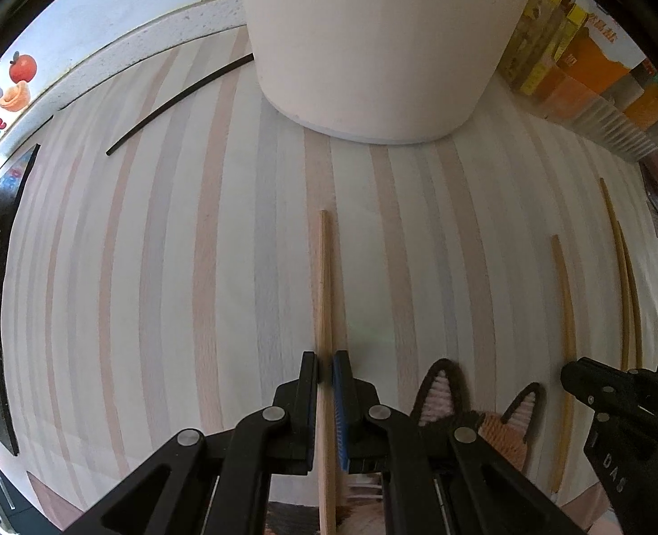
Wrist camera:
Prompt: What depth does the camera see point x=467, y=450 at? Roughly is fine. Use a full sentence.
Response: From where the picture was taken, point x=467, y=450 is about 52 mm away.

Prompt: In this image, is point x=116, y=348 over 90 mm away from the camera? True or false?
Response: True

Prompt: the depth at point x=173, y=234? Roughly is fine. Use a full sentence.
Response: The z-distance from the camera to point x=173, y=234 is 134 mm.

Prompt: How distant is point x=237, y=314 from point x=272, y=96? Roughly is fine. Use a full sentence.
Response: distance from point x=272, y=96 to point x=237, y=314 is roughly 122 mm

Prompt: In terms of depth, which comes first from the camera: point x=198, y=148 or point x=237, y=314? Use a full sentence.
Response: Measured from the camera, the closer of point x=198, y=148 and point x=237, y=314 is point x=237, y=314.

